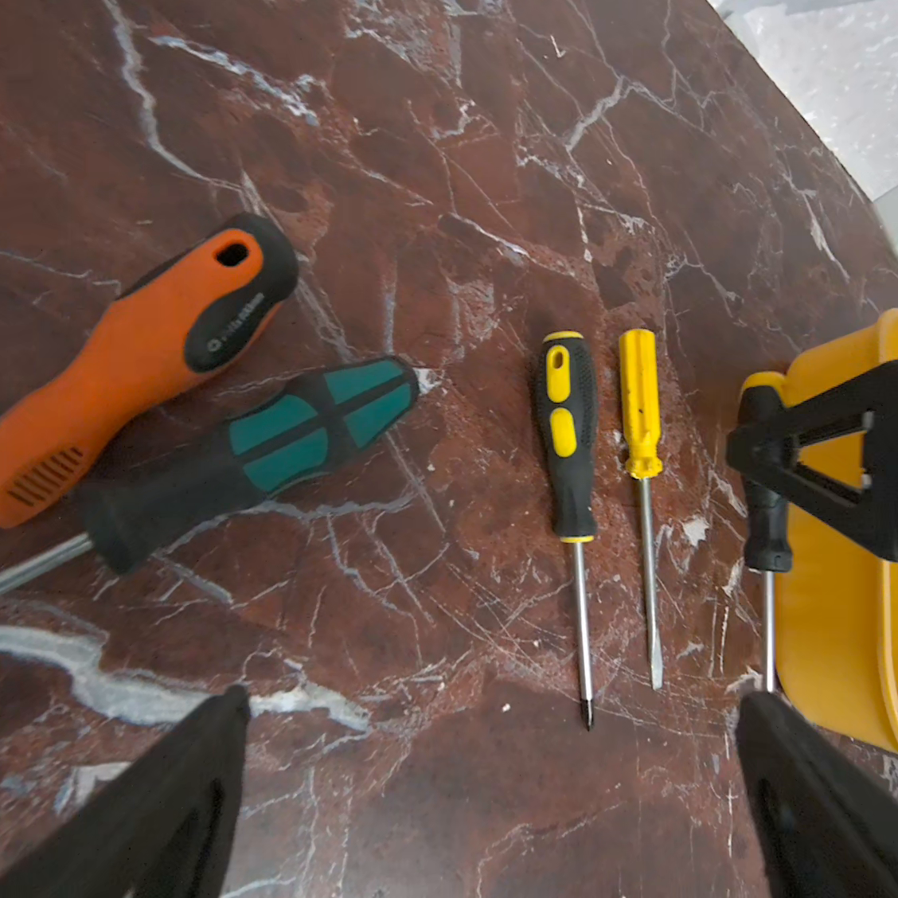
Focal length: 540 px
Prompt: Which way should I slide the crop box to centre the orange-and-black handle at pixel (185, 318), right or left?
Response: Left

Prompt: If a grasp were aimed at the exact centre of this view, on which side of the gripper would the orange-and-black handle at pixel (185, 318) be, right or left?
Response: Left

